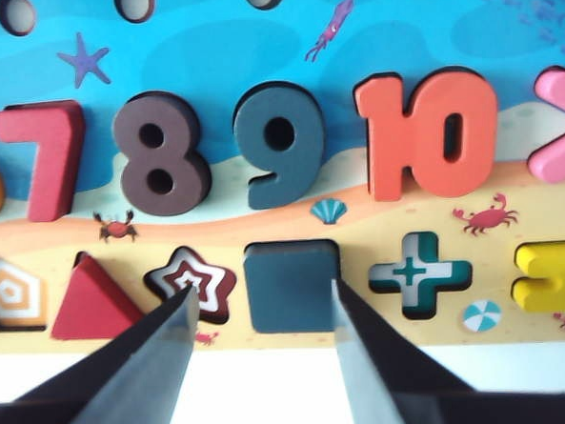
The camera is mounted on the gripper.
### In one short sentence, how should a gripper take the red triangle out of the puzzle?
Grip it gently by its sides and lift it straight up out of its slot.

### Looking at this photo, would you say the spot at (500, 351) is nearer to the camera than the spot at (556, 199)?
No.

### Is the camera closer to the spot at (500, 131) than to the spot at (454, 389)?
No.

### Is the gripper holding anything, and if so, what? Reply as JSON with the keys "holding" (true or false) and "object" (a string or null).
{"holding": false, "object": null}

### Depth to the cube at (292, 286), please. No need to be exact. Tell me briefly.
Around 0.16 metres.

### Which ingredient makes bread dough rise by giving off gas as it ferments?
Yeast

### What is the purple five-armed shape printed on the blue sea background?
A starfish

